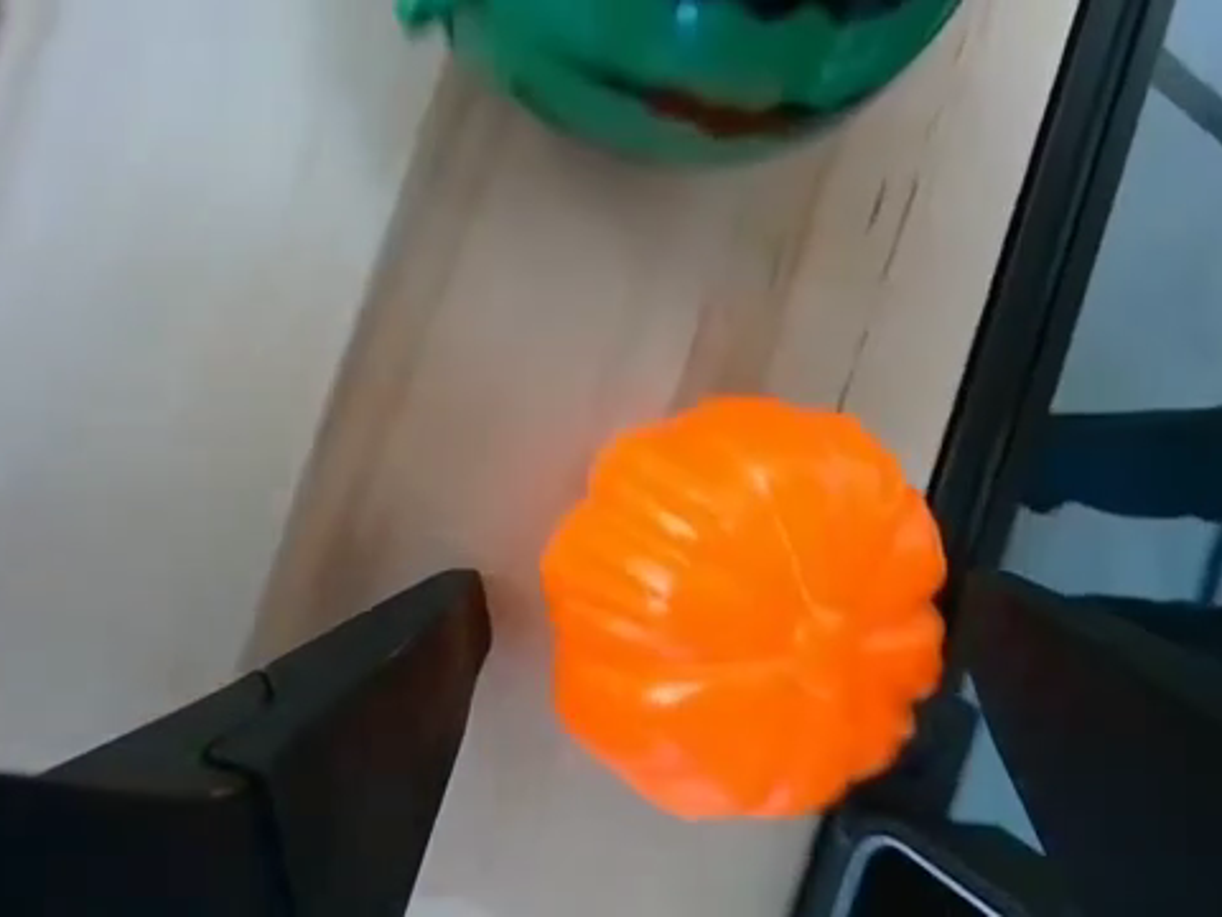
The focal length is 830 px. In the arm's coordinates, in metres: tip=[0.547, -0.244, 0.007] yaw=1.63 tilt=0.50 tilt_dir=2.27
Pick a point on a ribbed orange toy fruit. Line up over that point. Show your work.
Ribbed orange toy fruit: pixel (744, 559)
Going straight down, the gripper lands at: (739, 610)
Offset right in the picture ~ -0.007 m
Offset up in the picture ~ 0.009 m
Picture right, in the arm's axes = (cos(yaw), sin(yaw)) = (cos(1.63), sin(1.63)) = (-0.059, 0.998)
Picture up, in the arm's axes = (-sin(yaw), cos(yaw)) = (-0.998, -0.059)
Move = offset right * picture right + offset up * picture up = -0.007 * (-0.059, 0.998) + 0.009 * (-0.998, -0.059) = (-0.009, -0.008) m
Target = tip + move = (0.547, -0.244) + (-0.009, -0.008) = (0.538, -0.252) m
Length of the move = sqrt((-0.009)**2 + (-0.008)**2) = 0.012 m
Lined up already (within 0.02 m)? 0.012 < 0.02, so yes
